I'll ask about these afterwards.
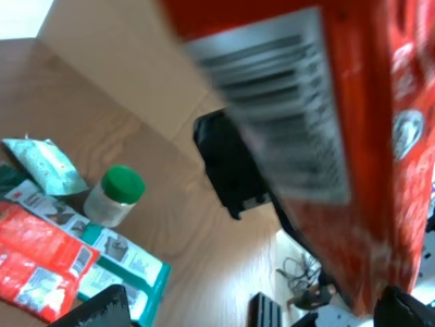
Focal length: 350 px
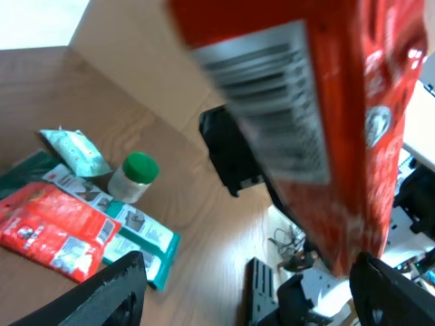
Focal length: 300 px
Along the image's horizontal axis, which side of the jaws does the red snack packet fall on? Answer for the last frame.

left

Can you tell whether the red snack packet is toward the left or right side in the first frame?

left

